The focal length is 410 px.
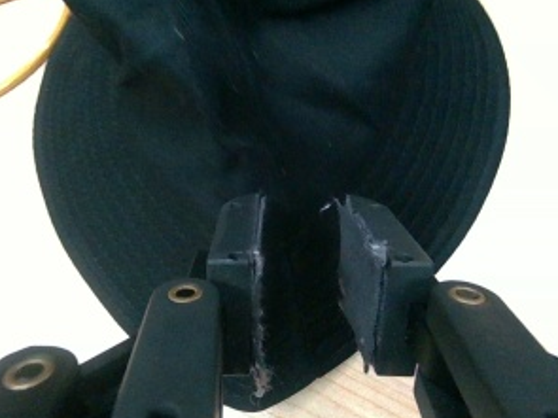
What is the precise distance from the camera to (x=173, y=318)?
0.215 ft

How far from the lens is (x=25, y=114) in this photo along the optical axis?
8.85 inches

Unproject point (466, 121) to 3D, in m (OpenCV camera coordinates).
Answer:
(0.092, -0.043, 0.206)

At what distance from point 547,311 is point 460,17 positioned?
0.519 ft

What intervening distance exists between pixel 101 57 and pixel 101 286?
12.9 cm

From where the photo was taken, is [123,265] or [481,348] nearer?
[481,348]

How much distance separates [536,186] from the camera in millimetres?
205

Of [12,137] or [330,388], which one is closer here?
[330,388]

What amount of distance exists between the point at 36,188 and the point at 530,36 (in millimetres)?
284

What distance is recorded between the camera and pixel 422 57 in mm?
217

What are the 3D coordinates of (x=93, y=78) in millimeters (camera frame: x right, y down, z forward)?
(-102, -72, 221)

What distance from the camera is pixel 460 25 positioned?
22.9 centimetres

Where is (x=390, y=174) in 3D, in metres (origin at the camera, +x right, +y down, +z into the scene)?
(0.052, -0.016, 0.194)

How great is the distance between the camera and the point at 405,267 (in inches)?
3.08

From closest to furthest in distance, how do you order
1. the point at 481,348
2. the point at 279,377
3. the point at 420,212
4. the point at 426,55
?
the point at 481,348
the point at 279,377
the point at 420,212
the point at 426,55

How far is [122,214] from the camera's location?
0.190m

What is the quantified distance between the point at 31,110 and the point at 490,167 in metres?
0.246

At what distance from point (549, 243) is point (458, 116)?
72 millimetres

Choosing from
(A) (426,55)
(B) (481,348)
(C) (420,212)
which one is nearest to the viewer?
(B) (481,348)

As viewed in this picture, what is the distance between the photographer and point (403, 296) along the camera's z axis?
8.0cm

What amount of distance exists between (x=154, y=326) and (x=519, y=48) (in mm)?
256

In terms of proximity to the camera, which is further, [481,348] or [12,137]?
[12,137]

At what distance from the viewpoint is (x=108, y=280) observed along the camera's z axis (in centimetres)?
18.2
